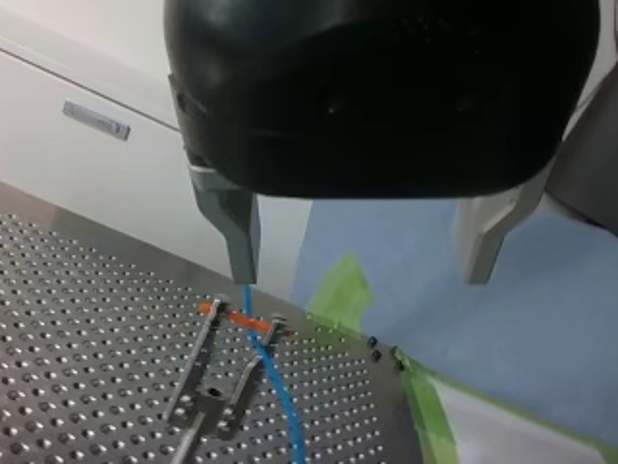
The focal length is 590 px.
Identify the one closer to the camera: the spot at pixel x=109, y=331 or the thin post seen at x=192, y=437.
the thin post seen at x=192, y=437
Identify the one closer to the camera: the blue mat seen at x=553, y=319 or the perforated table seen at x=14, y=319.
the perforated table
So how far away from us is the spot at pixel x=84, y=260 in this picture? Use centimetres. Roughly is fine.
56 centimetres
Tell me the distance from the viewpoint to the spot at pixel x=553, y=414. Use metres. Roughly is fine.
0.81 metres
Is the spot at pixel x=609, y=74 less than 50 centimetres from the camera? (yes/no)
no
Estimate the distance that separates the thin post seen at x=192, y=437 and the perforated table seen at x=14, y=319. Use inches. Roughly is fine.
10 inches
